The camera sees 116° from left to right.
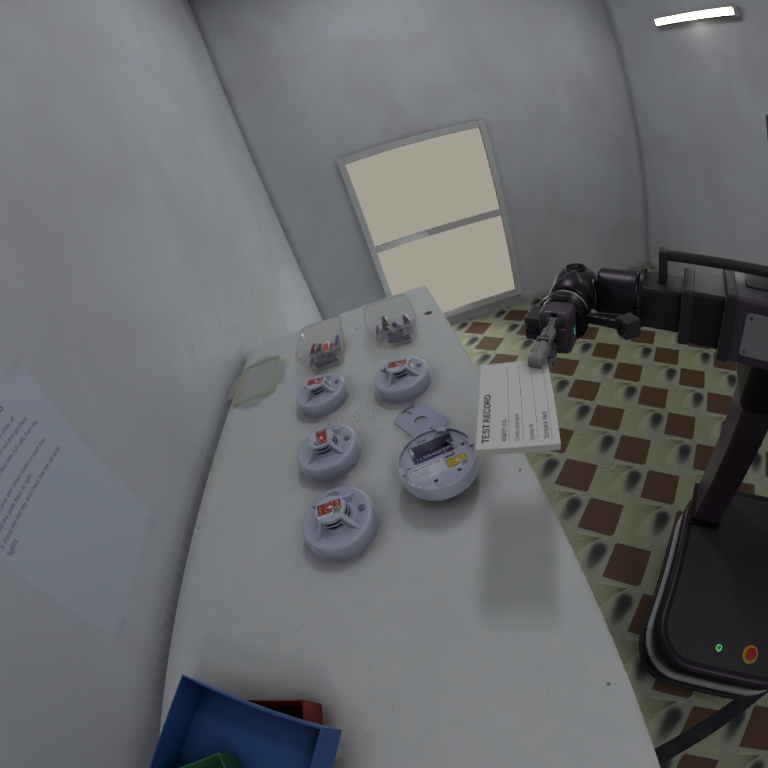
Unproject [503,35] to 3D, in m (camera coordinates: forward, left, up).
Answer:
(1.443, -0.684, 1.995)

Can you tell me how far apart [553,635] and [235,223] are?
1.483 m

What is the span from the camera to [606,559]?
101.4 centimetres

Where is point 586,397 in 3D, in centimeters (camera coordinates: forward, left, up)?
(160.4, -94.8, -6.3)

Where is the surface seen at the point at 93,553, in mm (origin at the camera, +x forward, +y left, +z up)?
(346, 366, -213)

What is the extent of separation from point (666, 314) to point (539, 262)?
214.4 cm

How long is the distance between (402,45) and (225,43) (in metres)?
0.968

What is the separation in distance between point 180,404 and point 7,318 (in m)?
0.390

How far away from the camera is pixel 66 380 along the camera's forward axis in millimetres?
393

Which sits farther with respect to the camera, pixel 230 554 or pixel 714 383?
pixel 714 383

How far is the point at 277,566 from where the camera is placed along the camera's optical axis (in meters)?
0.452

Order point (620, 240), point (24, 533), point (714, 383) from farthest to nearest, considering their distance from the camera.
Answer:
point (620, 240), point (714, 383), point (24, 533)

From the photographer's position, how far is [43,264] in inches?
14.74

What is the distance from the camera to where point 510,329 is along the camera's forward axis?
224.1 centimetres

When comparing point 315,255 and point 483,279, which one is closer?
point 315,255

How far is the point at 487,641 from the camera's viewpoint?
303 mm

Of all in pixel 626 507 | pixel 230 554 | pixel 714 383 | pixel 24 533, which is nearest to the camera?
pixel 24 533

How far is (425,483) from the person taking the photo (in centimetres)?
44.1

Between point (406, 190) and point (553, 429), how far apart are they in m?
2.010

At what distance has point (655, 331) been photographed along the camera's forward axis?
1.766 metres

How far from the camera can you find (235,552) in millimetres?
489

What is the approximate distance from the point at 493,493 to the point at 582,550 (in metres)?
0.932

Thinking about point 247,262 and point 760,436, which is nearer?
point 760,436
